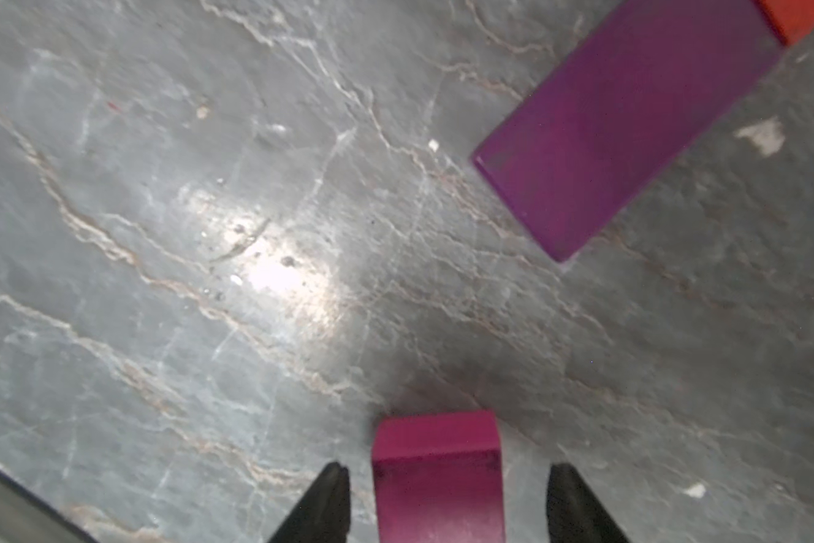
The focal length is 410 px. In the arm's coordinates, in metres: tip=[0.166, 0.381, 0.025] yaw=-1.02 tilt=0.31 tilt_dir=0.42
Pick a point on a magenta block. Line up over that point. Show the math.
Magenta block: at (439, 488)
Going straight down, the gripper lands at: (461, 481)
Error right in the image ≈ -0.004 m
Error up in the image ≈ 0.000 m
Image right, in the arm's axes = (cos(yaw), sin(yaw)) = (cos(-1.02), sin(-1.02)) = (0.523, -0.852)
Image up, in the arm's axes = (-sin(yaw), cos(yaw)) = (0.852, 0.523)
Move = error right * image right + error up * image up = -0.004 * (0.523, -0.852) + 0.000 * (0.852, 0.523) = (-0.002, 0.003) m
New position = tip + move = (0.166, 0.381) + (-0.002, 0.003) = (0.164, 0.384) m
Length of the move = sqrt((-0.002)^2 + 0.003^2) = 0.004 m
Already lined up (within 0.02 m)? 0.004 < 0.02, so yes
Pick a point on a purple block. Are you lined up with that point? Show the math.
Purple block: at (620, 93)
Going straight down, the gripper lands at: (461, 481)
Error right in the image ≈ 0.031 m
Error up in the image ≈ 0.081 m
Image right, in the arm's axes = (cos(yaw), sin(yaw)) = (cos(-1.02), sin(-1.02)) = (0.523, -0.852)
Image up, in the arm's axes = (-sin(yaw), cos(yaw)) = (0.852, 0.523)
Move = error right * image right + error up * image up = 0.031 * (0.523, -0.852) + 0.081 * (0.852, 0.523) = (0.085, 0.016) m
New position = tip + move = (0.166, 0.381) + (0.085, 0.016) = (0.251, 0.397) m
Length of the move = sqrt(0.085^2 + 0.016^2) = 0.086 m
Lined up (within 0.02 m)? 0.086 >= 0.02, so no
